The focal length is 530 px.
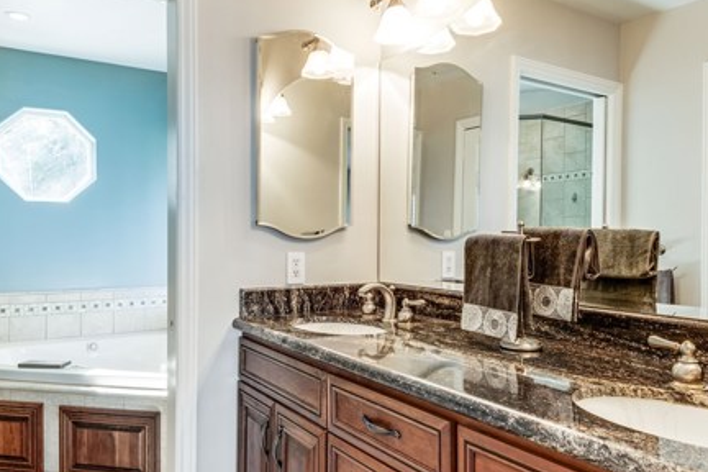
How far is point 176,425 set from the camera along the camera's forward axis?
178 centimetres

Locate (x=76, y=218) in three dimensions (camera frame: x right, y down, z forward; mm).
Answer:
(-1892, -117, 3495)

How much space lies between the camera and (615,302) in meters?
1.46

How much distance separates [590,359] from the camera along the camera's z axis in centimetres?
131

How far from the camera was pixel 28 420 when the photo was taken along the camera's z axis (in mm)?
2506

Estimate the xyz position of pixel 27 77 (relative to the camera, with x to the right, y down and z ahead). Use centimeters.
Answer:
(-213, -103, 332)

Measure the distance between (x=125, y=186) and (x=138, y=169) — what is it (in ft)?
0.50

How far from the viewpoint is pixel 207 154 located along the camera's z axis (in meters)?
1.83

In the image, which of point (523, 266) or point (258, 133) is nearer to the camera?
point (523, 266)

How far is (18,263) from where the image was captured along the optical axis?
3307mm

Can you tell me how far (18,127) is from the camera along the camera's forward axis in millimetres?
3305

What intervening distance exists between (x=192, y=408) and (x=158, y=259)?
7.20 feet

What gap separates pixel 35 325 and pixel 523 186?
3136 mm

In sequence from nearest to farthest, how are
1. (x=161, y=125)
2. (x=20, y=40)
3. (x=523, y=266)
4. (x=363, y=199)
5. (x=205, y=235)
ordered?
(x=523, y=266), (x=205, y=235), (x=363, y=199), (x=20, y=40), (x=161, y=125)

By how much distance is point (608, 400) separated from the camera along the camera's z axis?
1.03 meters

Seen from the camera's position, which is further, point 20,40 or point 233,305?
point 20,40

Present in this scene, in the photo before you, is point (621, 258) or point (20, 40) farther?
point (20, 40)

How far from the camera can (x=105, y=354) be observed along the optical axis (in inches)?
135

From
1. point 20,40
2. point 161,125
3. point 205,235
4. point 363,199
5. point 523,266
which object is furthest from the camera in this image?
point 161,125

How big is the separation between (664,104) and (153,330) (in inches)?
134

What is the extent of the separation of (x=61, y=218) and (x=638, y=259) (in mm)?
3381

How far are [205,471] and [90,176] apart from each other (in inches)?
97.3

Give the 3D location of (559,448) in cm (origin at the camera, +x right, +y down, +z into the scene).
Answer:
(31, 33, 83)
